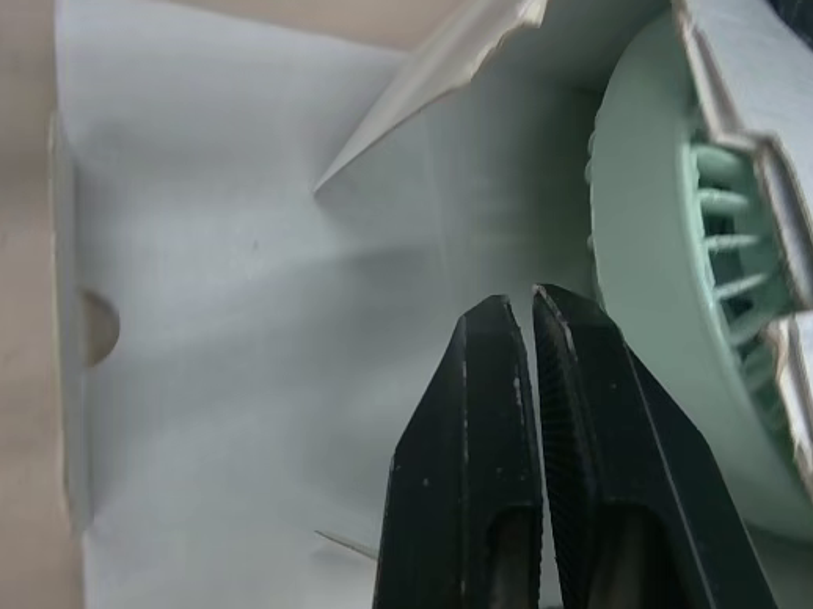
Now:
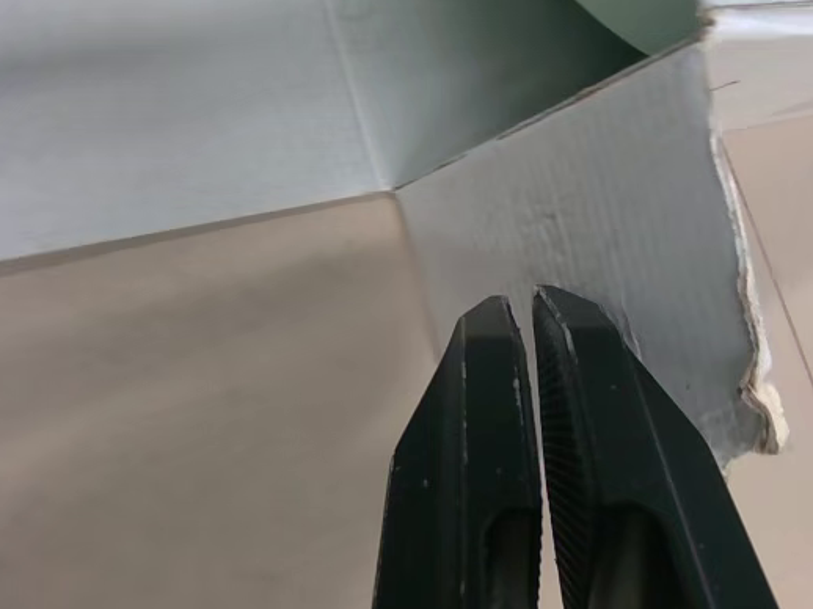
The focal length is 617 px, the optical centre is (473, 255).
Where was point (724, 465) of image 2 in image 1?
on the gripper
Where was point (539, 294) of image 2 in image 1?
on the gripper
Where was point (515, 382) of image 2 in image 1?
on the gripper
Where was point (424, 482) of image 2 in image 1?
on the gripper
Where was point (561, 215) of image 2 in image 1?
out of view
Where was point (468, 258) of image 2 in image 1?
out of view
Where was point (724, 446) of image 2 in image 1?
on the gripper
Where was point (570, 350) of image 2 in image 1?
on the gripper
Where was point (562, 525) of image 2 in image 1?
on the gripper
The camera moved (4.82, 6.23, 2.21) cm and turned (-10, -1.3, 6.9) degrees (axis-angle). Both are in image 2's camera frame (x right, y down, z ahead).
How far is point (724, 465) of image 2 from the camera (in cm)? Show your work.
Match in image 1: it moves with the camera, so can't triangulate
Depth by eye ≈ 8.3 cm
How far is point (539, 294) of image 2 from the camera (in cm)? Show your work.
Match in image 1: it moves with the camera, so can't triangulate
Depth by eye ≈ 9.2 cm
